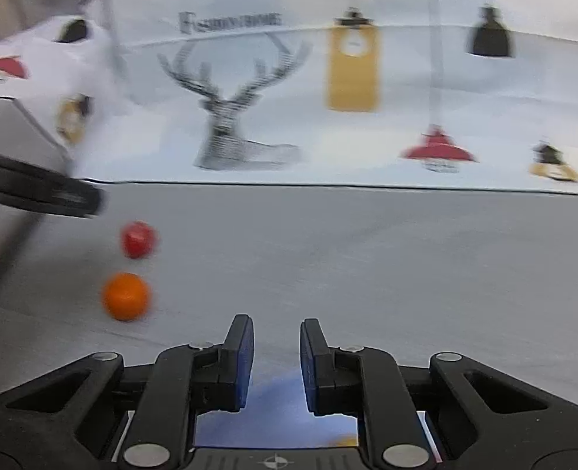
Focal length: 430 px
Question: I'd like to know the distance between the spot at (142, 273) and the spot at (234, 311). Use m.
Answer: 0.100 m

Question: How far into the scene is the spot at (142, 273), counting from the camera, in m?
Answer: 0.374 m

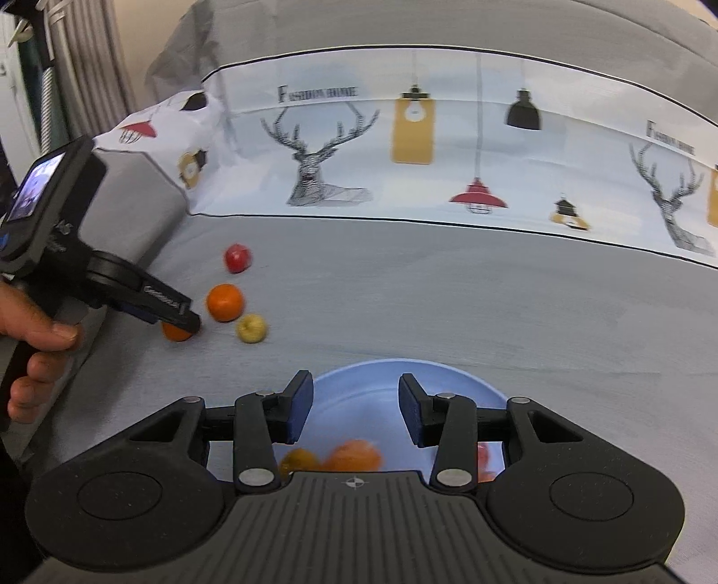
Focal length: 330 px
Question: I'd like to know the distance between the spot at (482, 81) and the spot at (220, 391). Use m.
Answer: 0.530 m

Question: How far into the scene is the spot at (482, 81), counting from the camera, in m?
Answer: 0.401 m

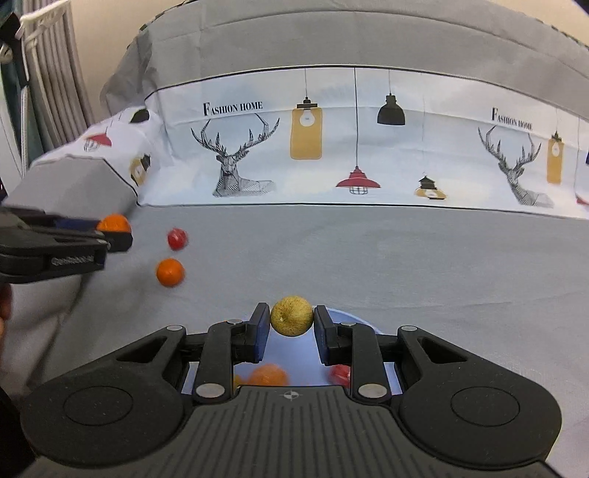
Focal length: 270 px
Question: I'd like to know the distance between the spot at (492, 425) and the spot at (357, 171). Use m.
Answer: 0.519 m

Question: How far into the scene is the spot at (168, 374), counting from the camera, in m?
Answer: 0.066 m

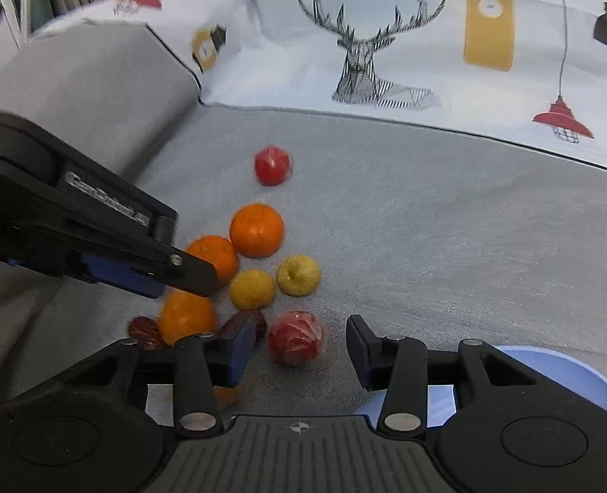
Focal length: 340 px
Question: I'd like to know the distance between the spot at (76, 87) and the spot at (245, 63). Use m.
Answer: 0.254 m

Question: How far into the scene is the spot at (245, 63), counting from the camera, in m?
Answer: 0.436 m

